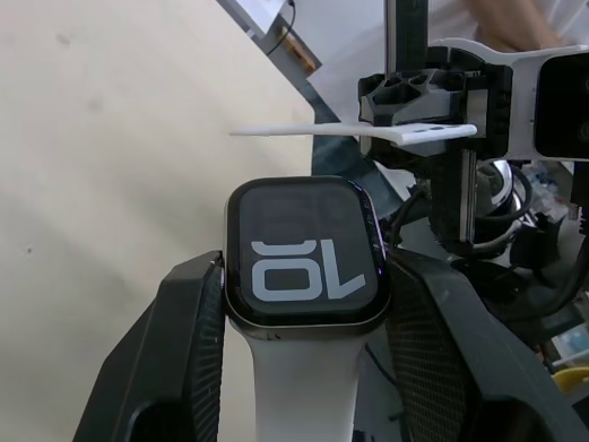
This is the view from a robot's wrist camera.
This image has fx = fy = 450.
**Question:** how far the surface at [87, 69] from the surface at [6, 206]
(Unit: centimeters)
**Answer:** 12.4 cm

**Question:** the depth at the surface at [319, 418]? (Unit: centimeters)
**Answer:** 9.4 cm

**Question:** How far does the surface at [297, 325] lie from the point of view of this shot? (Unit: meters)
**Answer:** 0.085 m

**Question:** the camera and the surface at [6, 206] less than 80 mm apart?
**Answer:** no

